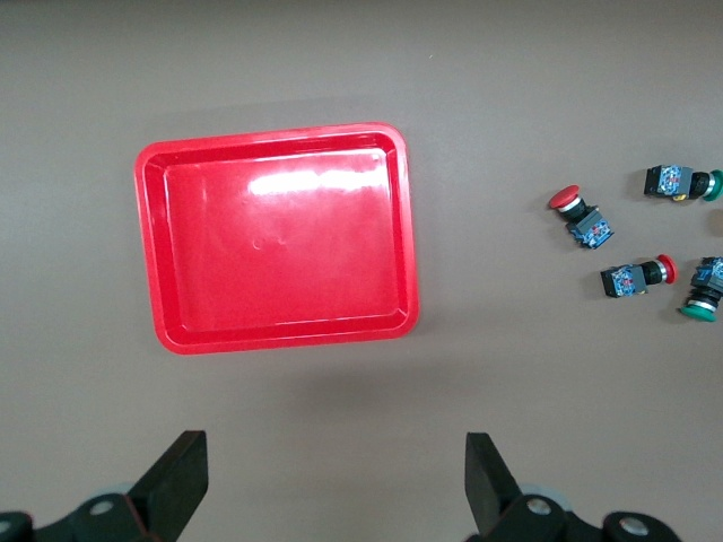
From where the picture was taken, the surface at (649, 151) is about 55 cm away.
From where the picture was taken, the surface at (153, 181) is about 54 cm away.
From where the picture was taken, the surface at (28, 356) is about 58 cm away.
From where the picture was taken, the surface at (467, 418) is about 58 cm away.
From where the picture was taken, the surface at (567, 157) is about 55 cm away.
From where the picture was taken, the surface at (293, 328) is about 56 cm away.
